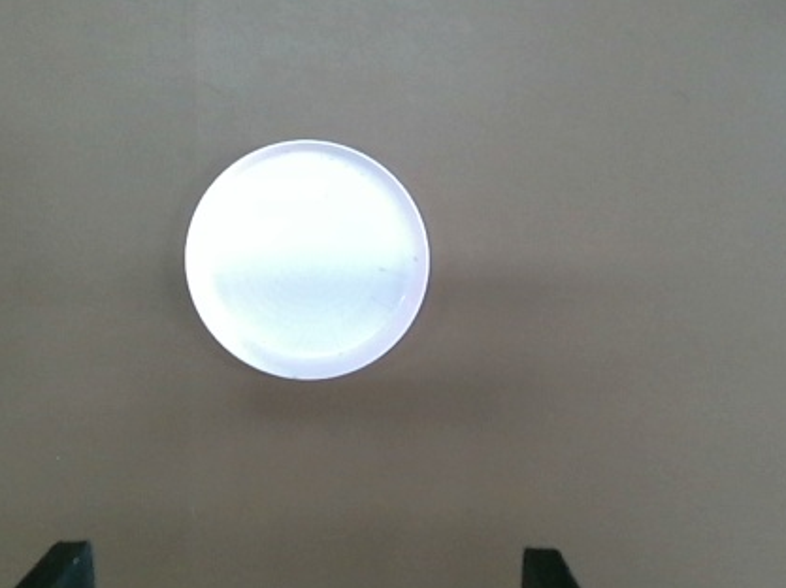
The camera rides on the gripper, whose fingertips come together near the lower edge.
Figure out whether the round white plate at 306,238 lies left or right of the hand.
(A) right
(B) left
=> B
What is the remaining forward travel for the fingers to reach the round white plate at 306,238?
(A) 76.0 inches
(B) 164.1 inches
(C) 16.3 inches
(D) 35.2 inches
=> C
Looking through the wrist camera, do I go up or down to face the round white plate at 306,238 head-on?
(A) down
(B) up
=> B
